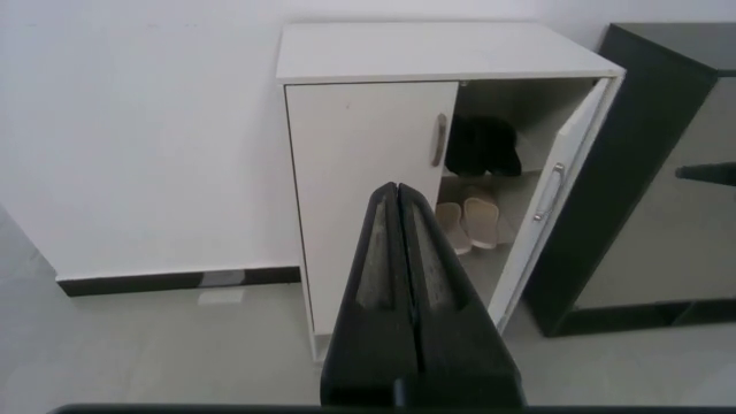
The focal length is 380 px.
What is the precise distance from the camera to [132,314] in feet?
3.42

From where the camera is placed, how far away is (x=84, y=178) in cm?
85.0

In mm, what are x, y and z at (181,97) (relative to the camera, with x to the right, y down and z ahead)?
(-385, -232, 764)

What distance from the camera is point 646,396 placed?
0.93 meters

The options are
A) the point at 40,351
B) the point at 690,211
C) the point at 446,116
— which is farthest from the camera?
the point at 40,351

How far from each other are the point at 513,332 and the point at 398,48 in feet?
2.73

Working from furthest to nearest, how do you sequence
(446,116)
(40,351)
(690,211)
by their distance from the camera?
1. (40,351)
2. (690,211)
3. (446,116)

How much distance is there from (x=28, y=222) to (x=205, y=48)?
64.7 cm

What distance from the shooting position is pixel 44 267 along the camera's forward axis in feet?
3.76

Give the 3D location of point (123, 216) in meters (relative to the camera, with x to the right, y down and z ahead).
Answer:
(-0.615, 0.017, 0.931)

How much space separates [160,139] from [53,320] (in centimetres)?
65.6

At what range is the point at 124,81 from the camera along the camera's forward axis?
73.0 centimetres

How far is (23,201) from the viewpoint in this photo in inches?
34.08

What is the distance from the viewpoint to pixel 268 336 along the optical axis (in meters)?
1.02

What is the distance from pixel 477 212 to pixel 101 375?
1.02 metres

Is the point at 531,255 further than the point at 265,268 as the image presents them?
No

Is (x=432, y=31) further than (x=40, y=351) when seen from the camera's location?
No

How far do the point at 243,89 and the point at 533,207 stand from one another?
0.63m

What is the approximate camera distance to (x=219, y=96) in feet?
2.54

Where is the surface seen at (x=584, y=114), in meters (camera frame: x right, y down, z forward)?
(0.351, -0.155, 0.602)

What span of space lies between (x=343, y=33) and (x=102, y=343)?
0.99 metres

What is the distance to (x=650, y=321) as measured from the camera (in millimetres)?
1038
